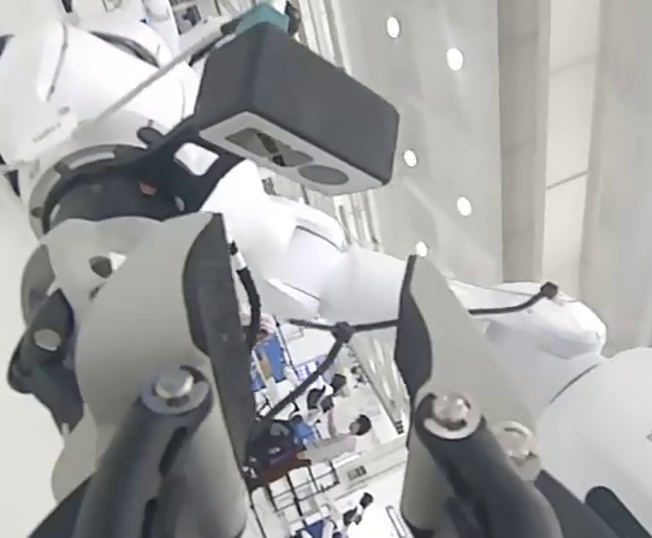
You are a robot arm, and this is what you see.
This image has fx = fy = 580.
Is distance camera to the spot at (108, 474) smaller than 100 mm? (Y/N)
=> Y
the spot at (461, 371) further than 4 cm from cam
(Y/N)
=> Y
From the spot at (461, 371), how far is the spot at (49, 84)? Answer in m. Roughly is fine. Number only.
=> 0.26
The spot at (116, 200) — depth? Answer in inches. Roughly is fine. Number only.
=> 9
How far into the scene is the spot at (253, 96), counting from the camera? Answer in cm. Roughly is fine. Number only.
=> 17
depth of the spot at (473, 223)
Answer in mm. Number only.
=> 6421
